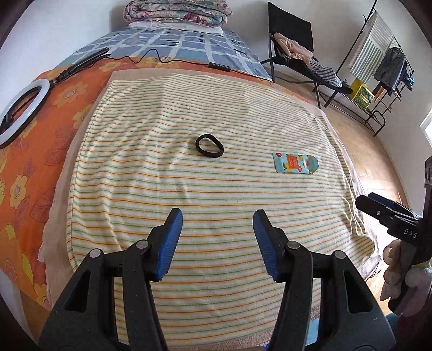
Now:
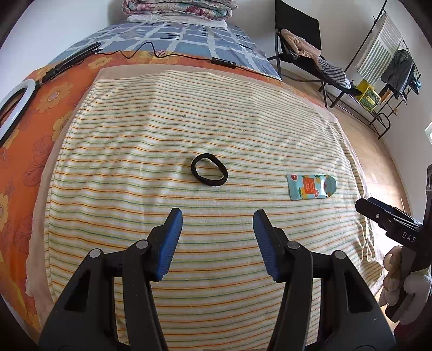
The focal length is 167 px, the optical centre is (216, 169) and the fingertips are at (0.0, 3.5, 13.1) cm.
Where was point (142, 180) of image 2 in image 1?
[158, 153]
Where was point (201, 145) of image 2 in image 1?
[203, 129]
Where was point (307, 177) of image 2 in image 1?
[290, 155]
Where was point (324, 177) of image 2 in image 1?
[306, 156]
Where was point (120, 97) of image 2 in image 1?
[134, 94]
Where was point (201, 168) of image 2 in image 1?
[203, 145]
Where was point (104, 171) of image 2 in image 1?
[125, 147]
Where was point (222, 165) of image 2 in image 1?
[219, 142]
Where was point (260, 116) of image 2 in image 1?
[250, 109]
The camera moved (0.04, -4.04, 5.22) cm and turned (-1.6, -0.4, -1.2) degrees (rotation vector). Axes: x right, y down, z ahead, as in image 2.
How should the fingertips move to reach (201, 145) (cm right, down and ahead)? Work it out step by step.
Match in image 1: (203, 129)
Lens distortion: small
Without the rotation = (203, 129) rotated by (1.6, 0.4, 1.2) degrees = (205, 124)
Parallax in y = 124 - 145 = -21 px
Pixels from centre = 124 - 169 = -45 px
Depth = (focal length × move down - pixels from centre × move ahead) / parallax = (167 × (-4.04) - (-45) × 5.22) / (-21) = (-674.68 - (-234.9)) / (-21) = -439.78 / (-21) = 20.9 cm
Right of the camera = (x - centre x) × depth / focal length = (201 - 216) × 20.9 / 167 = -1.9 cm
Down from the camera = (y - centre y) × depth / focal length = (145 - 169) × 20.9 / 167 = -3.0 cm
From the fingertips = (right, down, depth) - fingertips = (-1.9, -3.0, 20.9) - (0.0, 3.5, 13.1) = (-1.9, -6.5, 7.8) cm
Is that point where the fingertips would close? no
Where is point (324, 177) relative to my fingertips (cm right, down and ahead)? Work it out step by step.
Match in image 1: (306, 156)
Lens distortion: too large to triangulate
Depth ≈ 22.5 cm
Right of the camera ≈ 17.2 cm
Down from the camera ≈ 1.2 cm
From the fingertips = (right, down, depth) - fingertips = (17.2, 1.2, 22.5) - (0.0, 3.5, 13.1) = (17.2, -2.3, 9.4) cm
Is that point where the fingertips would close? no
